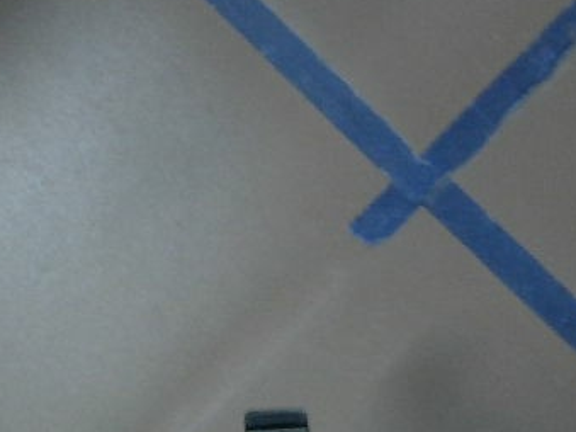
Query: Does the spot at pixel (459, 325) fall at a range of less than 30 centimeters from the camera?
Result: yes
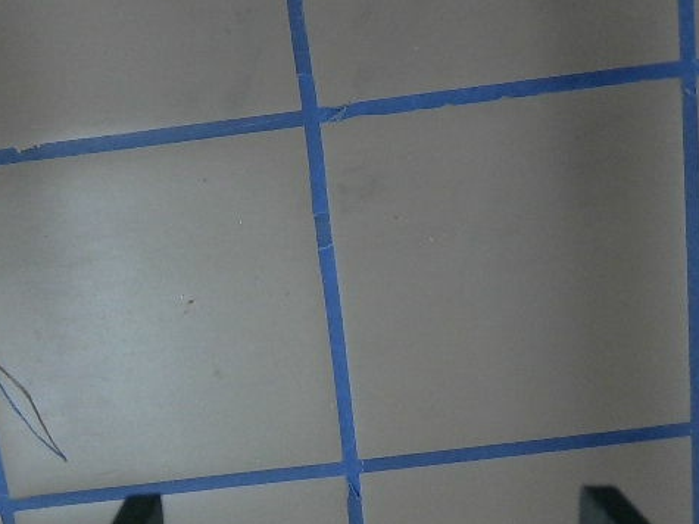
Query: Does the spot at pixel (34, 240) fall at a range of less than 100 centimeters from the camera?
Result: yes
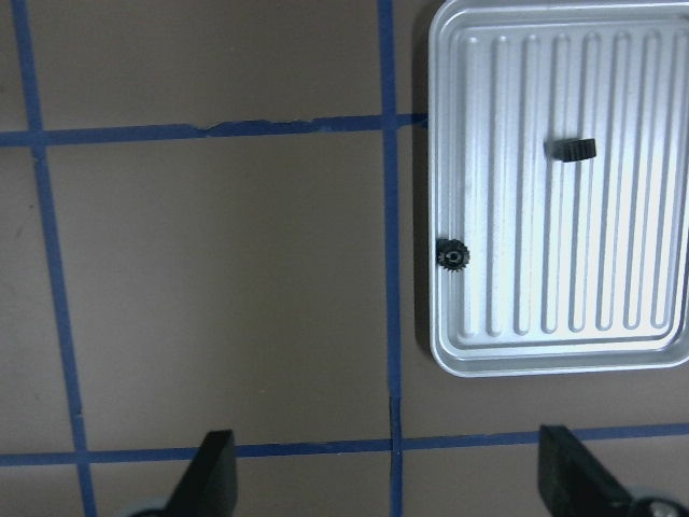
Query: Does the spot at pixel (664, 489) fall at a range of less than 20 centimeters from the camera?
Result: no
